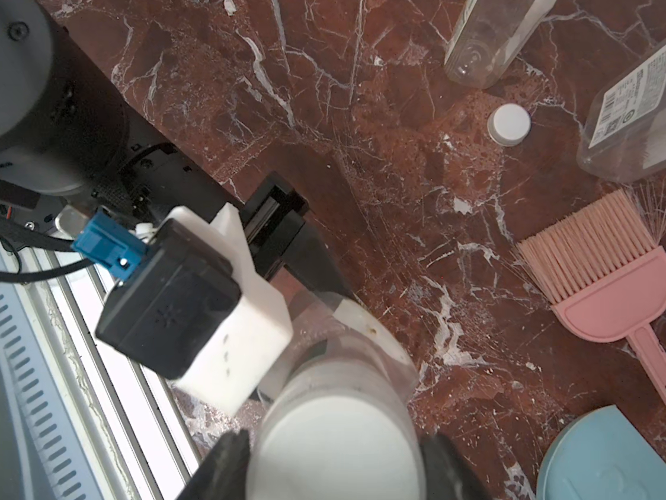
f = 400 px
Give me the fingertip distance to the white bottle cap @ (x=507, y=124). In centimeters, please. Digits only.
39.4

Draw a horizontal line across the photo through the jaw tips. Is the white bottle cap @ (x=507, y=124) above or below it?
above

